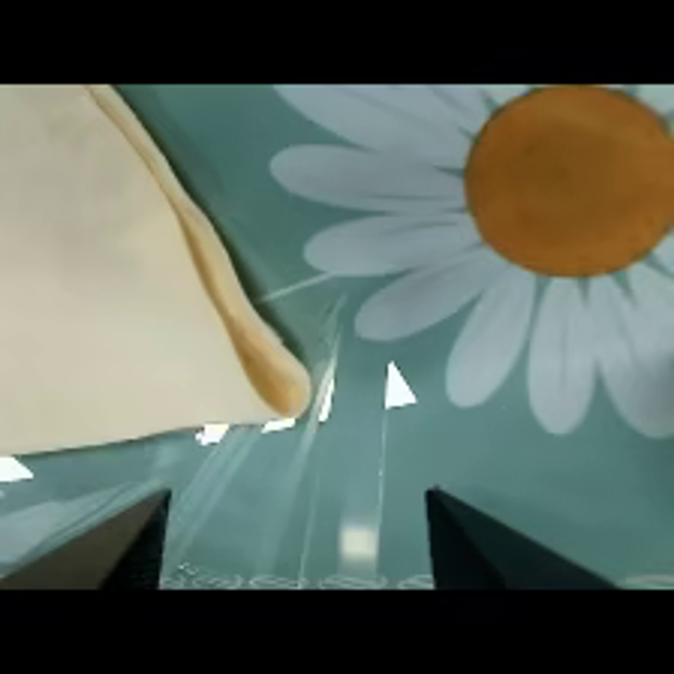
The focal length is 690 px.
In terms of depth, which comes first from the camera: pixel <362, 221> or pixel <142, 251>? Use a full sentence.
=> Looking at pixel <362, 221> and pixel <142, 251>, what sits nearer the lens is pixel <362, 221>.
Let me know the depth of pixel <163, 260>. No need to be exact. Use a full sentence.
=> In camera coordinates, pixel <163, 260> has a depth of 209 mm.
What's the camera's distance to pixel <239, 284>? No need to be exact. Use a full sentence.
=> Pixel <239, 284> sits 206 mm from the camera.
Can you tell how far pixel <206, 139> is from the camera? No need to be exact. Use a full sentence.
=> Pixel <206, 139> is at a depth of 179 mm.
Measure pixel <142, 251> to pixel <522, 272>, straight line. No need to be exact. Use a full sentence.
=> A string stretched from pixel <142, 251> to pixel <522, 272> would measure 110 mm.
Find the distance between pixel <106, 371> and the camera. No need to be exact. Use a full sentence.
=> The z-distance from the camera to pixel <106, 371> is 256 mm.
